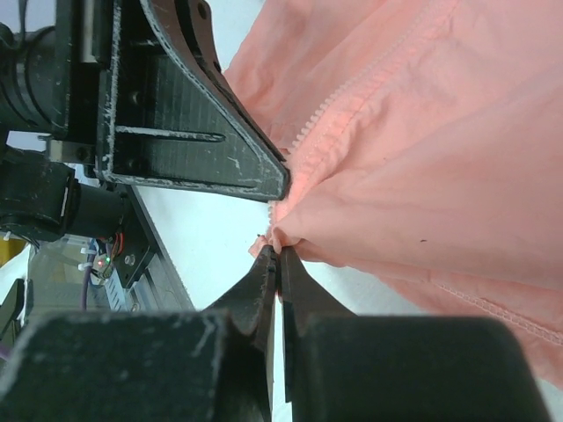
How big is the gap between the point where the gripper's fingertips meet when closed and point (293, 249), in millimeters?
10

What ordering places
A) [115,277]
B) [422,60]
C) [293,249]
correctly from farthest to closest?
[115,277]
[422,60]
[293,249]

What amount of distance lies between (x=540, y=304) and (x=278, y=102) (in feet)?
0.76

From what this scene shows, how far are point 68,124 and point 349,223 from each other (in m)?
0.13

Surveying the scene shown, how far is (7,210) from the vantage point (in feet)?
1.05

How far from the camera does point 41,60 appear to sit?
0.17 metres

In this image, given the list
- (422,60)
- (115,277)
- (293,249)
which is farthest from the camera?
(115,277)

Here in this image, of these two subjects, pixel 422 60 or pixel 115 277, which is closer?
pixel 422 60

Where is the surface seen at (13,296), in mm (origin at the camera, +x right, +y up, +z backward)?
(-531, -164, -668)

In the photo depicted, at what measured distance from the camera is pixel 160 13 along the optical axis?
14.3cm

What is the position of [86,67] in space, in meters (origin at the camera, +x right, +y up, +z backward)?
(-0.086, 0.064, -0.148)

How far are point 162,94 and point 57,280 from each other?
0.58 metres

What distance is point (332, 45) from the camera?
0.878 ft

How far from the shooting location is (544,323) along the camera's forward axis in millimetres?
146

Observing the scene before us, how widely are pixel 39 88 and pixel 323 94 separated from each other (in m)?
0.18

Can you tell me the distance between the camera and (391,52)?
8.17 inches

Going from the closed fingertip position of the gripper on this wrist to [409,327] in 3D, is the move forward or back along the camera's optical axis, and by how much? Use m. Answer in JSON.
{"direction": "back", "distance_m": 0.116}

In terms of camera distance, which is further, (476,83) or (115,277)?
(115,277)

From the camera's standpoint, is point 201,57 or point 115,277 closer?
point 201,57

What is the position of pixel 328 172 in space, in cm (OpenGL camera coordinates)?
(2.2, 1.9, -16.3)

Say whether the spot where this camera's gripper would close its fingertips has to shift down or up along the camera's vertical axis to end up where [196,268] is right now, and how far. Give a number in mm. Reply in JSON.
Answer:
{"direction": "down", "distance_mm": 34}

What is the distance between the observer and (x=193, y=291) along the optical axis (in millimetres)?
318

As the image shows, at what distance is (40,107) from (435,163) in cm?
20.7

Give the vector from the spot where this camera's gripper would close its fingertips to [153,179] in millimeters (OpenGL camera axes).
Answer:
(-57, 33, -4)

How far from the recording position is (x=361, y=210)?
0.15m

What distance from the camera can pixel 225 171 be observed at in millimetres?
152

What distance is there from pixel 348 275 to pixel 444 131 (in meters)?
0.10
